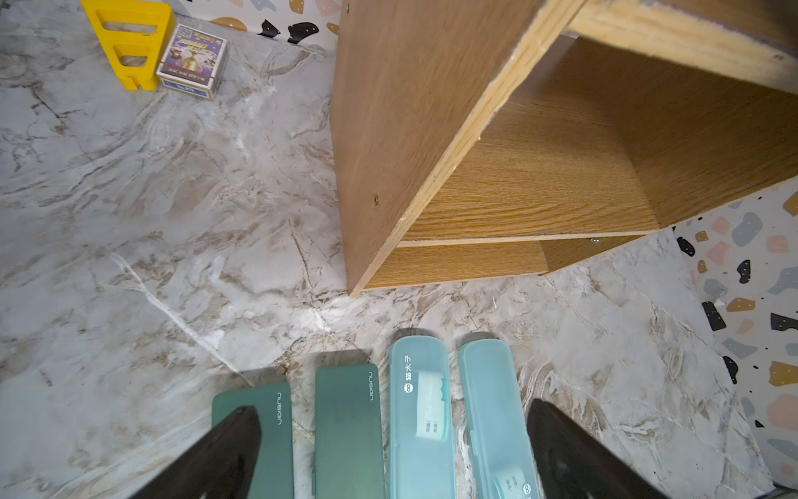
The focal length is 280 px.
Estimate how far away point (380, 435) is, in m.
0.293
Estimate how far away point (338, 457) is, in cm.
27.6
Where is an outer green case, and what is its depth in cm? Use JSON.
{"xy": [350, 468], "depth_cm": 27.6}
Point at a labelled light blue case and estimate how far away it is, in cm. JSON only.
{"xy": [422, 432], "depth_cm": 31.3}
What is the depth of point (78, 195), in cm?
30.0
